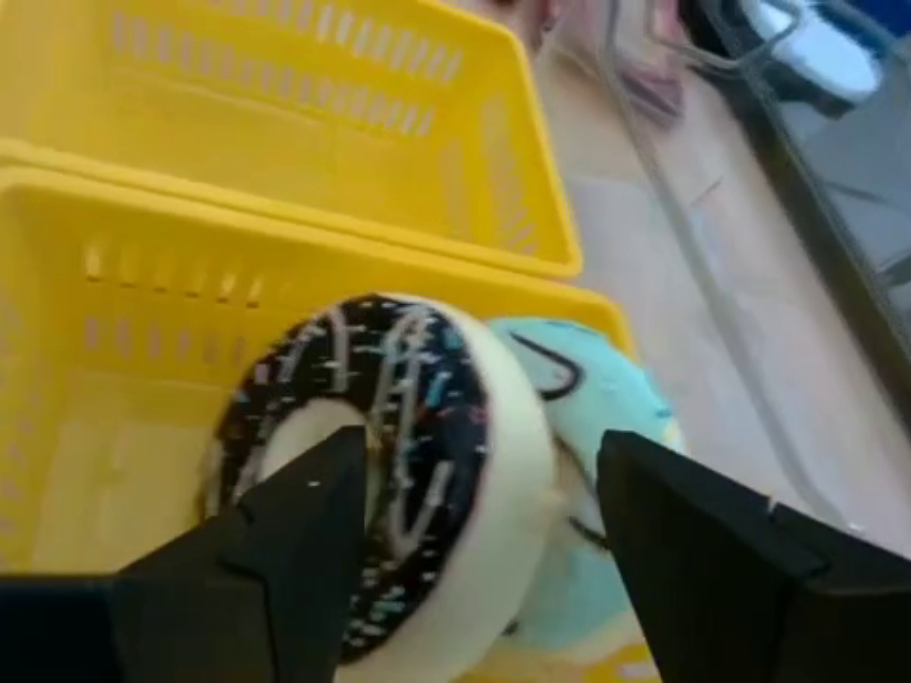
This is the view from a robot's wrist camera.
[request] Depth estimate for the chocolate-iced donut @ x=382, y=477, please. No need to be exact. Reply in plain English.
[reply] About 10 cm from the camera.
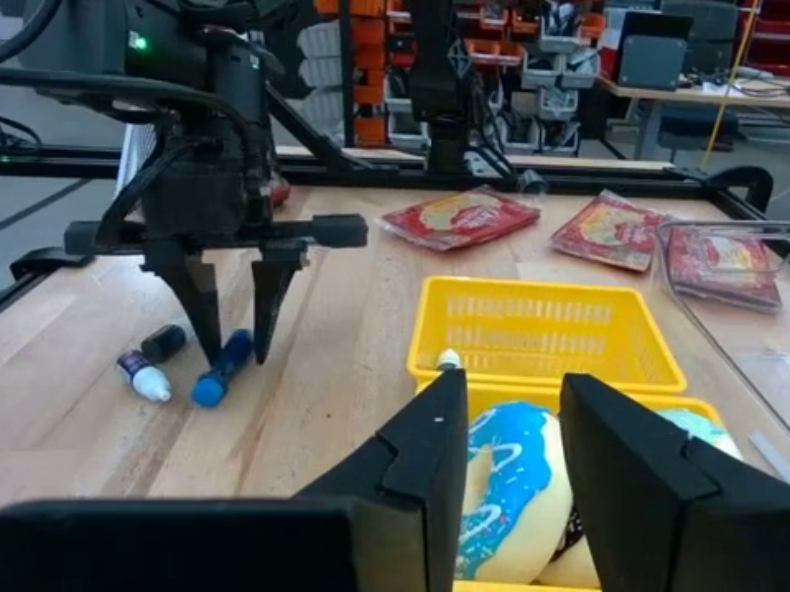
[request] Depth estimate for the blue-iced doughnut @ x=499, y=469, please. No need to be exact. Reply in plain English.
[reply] About 22 cm from the camera.
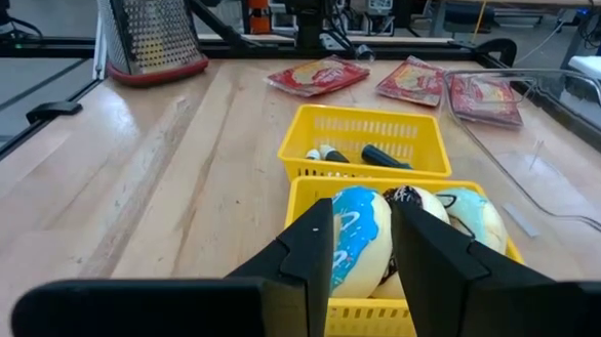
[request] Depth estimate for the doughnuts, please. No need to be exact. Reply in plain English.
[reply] About 20 cm from the camera.
